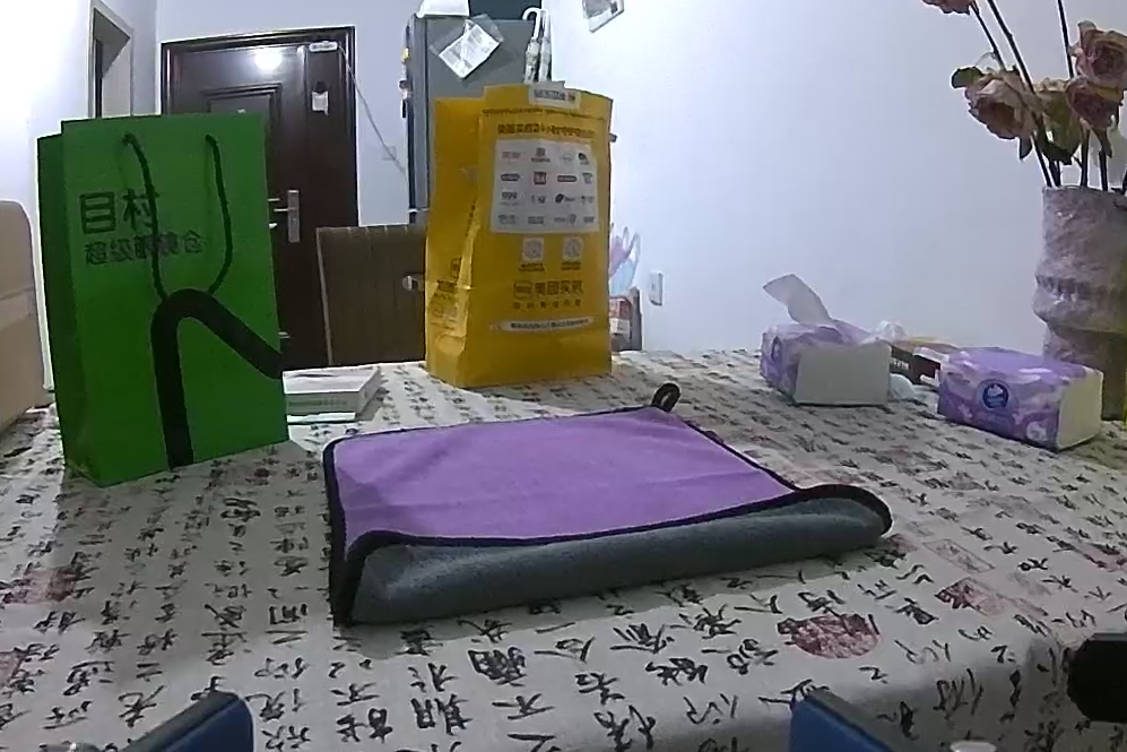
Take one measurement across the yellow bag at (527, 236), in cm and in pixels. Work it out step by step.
Real size: about 19.4 cm
Opposite edges: (426, 236), (607, 236)
Apparent size = 607 - 426 = 181 px
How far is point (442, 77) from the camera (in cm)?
312.5
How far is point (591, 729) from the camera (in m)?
0.288
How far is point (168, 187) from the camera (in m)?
0.557
